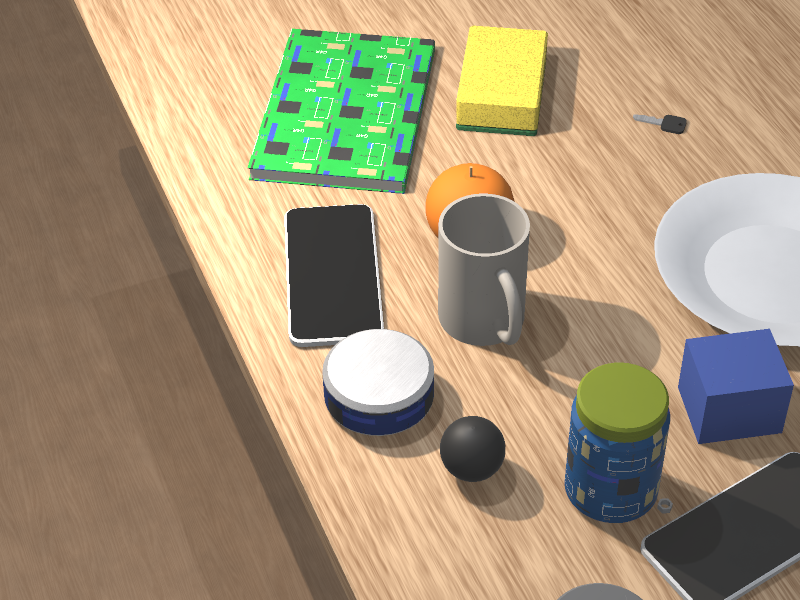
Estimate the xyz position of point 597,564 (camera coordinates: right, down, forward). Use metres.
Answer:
(0.139, 0.187, 1.147)

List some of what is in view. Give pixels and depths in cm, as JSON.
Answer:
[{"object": "book", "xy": [344, 111], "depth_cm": 147.4}, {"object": "mug", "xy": [479, 279], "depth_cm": 123.9}]

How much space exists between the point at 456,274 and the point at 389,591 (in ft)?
0.834

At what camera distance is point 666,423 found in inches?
44.10

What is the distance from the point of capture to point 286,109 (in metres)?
1.477

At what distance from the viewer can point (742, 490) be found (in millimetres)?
1180

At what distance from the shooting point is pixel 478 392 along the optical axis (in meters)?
1.259

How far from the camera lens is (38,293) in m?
2.418

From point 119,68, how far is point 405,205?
33.5cm

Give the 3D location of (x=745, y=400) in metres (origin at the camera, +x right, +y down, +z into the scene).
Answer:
(0.253, 0.074, 1.191)

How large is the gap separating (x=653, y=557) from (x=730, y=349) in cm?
17.4

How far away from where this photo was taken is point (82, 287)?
7.958ft

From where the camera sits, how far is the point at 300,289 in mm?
1328

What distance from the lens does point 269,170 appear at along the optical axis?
4.663 feet

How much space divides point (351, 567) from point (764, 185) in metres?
0.510

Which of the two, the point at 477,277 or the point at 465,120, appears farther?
the point at 465,120

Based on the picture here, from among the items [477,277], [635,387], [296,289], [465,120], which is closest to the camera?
[635,387]

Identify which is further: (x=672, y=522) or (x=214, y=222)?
(x=214, y=222)
